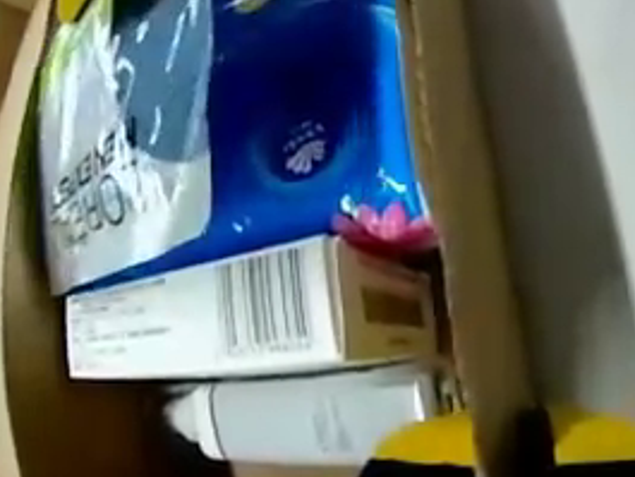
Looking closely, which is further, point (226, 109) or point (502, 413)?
point (226, 109)

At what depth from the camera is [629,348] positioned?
128 millimetres

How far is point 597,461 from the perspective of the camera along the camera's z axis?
7.1 cm

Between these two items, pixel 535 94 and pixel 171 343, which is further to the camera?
pixel 535 94

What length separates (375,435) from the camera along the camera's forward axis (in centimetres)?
13.6

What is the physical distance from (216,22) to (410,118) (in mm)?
87

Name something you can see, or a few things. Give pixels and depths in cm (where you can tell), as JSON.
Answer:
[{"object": "blue tissue pack", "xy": [293, 99], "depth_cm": 13.4}, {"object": "open shoe box", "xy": [5, 303]}, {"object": "white tube", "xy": [305, 415], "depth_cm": 14.9}, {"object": "white barcoded carton", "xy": [248, 315], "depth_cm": 12.1}]

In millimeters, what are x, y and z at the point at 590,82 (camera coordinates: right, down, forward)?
(90, -53, 147)

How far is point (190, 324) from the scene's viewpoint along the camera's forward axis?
5.18 inches

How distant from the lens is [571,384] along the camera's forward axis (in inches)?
5.33

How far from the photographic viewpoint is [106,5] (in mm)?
116

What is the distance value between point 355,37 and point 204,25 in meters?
0.05

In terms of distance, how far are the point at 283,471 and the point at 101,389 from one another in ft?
0.25

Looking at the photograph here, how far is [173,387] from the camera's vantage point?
0.610 feet

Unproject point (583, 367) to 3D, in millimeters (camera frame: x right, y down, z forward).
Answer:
(77, 41, 134)

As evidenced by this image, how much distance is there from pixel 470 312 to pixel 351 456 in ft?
0.24

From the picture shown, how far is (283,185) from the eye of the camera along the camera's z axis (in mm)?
130

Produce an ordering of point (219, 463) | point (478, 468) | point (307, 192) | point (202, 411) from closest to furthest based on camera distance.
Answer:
point (478, 468) → point (307, 192) → point (202, 411) → point (219, 463)
